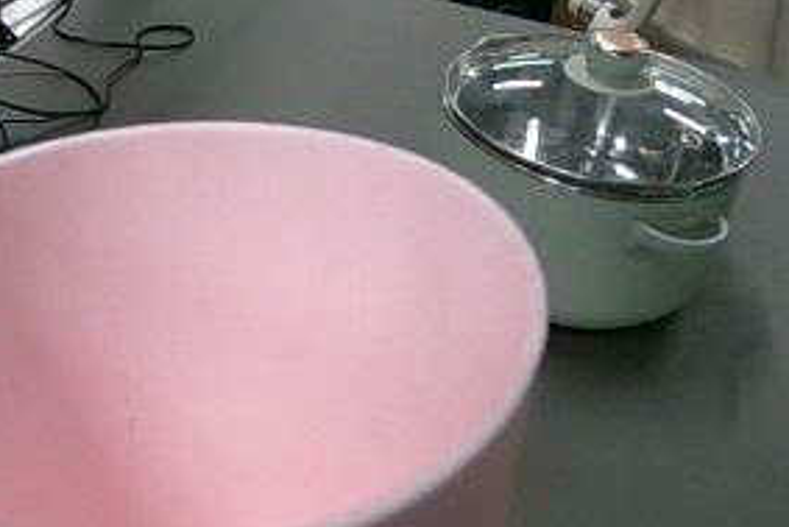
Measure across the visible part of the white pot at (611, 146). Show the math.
Physical span ≈ 21.2 cm
Edges: (602, 37), (602, 327)
Span in the image = 327 - 37 = 290 px
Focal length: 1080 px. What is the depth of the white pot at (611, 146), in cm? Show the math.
Depth = focal length * physical span / span in the image = 1080 * 21.2 / 290 = 79.0 cm
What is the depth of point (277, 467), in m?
0.150
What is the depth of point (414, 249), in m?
0.121
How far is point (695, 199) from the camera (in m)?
0.741
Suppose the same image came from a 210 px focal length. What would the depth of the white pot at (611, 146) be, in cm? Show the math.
Depth = focal length * physical span / span in the image = 210 * 21.2 / 290 = 15.4 cm
